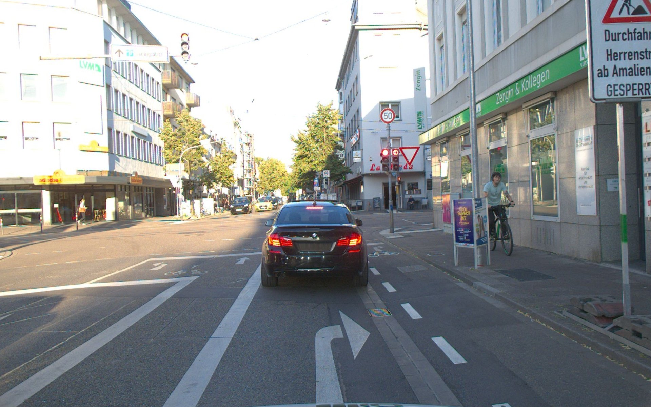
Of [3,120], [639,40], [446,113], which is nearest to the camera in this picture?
[639,40]

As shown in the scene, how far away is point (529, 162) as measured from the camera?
509 inches

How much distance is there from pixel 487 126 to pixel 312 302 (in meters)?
9.49

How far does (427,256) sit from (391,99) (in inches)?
1543

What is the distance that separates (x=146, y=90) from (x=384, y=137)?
73.5 feet

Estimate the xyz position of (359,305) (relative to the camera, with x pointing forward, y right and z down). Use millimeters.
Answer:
(8143, 433, 1492)

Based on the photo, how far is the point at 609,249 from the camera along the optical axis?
987 cm

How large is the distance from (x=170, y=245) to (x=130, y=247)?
50.1 inches

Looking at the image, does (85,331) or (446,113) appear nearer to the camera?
(85,331)

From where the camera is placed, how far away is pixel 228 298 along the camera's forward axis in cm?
857

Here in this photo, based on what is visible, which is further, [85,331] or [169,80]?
[169,80]

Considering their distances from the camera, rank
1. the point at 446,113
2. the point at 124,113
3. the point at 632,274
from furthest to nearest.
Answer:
1. the point at 124,113
2. the point at 446,113
3. the point at 632,274

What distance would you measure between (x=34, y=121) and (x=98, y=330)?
1376 inches

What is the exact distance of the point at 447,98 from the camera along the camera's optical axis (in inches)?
795

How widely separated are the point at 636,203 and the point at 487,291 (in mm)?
3730

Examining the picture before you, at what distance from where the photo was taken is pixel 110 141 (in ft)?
135

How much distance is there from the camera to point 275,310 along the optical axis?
770 cm

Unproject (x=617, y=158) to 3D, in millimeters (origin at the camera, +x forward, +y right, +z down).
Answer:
(9879, 5183, -720)

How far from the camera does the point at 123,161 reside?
4334cm

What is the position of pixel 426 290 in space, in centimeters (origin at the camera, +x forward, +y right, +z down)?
(872, 152, 137)

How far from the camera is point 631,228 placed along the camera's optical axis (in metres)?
9.85

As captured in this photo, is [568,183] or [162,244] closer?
[568,183]

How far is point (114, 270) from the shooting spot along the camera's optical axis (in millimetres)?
12448
